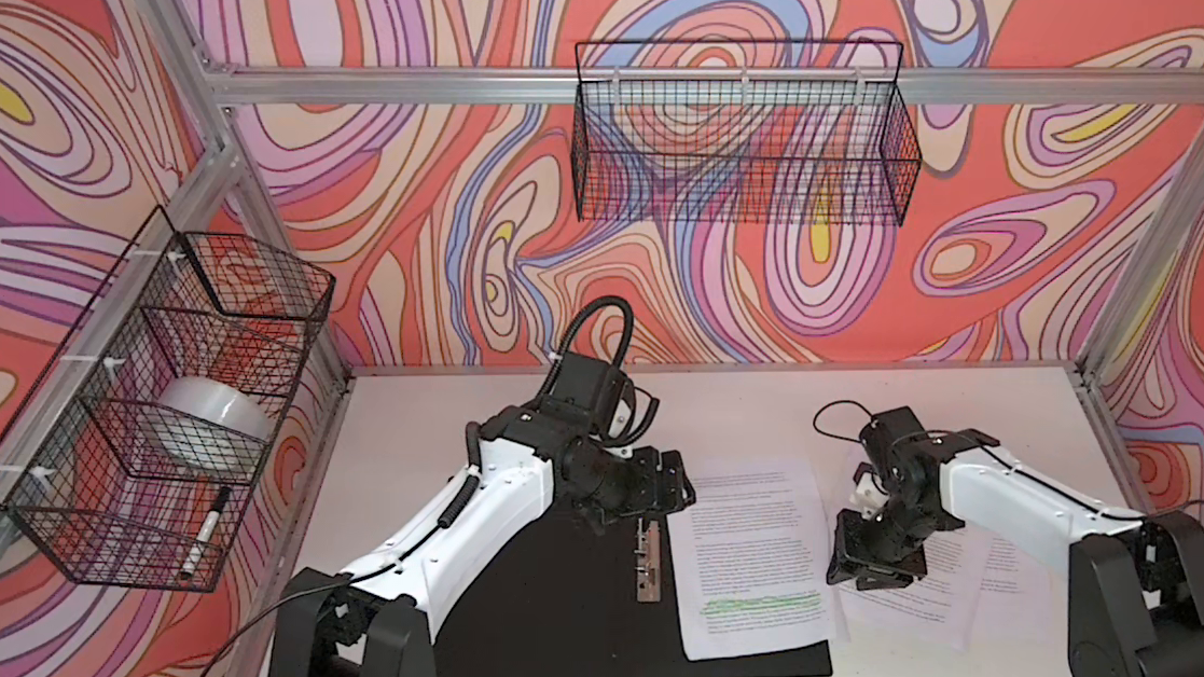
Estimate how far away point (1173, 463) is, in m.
1.09
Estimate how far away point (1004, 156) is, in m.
1.03
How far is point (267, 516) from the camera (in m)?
1.07
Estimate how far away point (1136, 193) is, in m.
1.07
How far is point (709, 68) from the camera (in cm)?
93.4
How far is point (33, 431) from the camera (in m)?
0.66
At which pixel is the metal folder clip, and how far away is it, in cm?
(647, 554), 100.5 cm
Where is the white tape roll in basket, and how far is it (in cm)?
(205, 405), 74.7 cm
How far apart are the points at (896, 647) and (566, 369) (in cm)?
52.2
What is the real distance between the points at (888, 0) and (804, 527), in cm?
63.5
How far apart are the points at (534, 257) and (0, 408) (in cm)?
63.7
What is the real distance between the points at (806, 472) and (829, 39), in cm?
54.3
